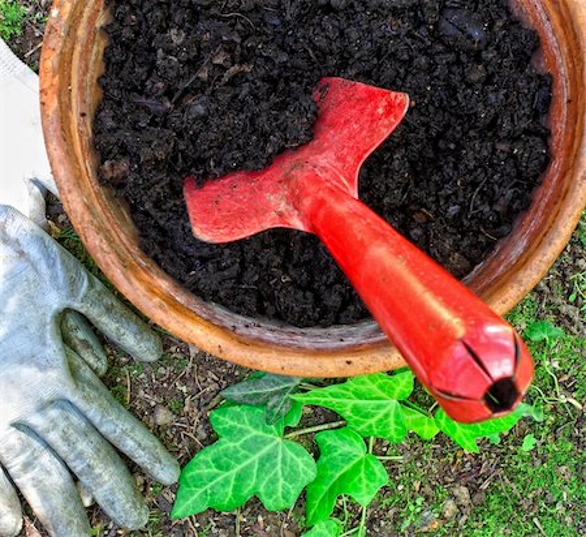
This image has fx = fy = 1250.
> The ivy stem at pixel (315,429), length end to end, in m?
0.034 meters
> Edge to edge, how wide is the green leaf at pixel (244,465), in m?
0.068 meters
> How long do you think the ivy plant at pixel (339,443) is, in m?
0.188 meters
